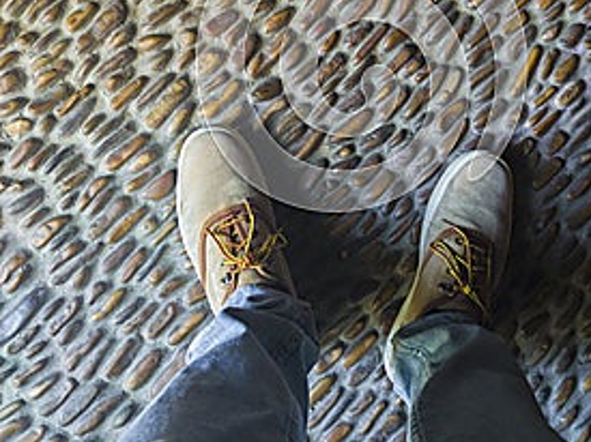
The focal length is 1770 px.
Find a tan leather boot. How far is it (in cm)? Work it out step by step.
Location: (460, 243)
Endpoints: (390, 374), (493, 157)
Span in pixels = sqrt((493 - 390)^2 + (374 - 157)^2) = 240 px
Physical span ≈ 26.0 cm
Depth = focal length * physical span / span in pixels = 1770 * 26.0 / 240 = 191.8 cm
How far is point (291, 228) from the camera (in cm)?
194.3
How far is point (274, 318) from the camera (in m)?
1.781
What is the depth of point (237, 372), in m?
1.662
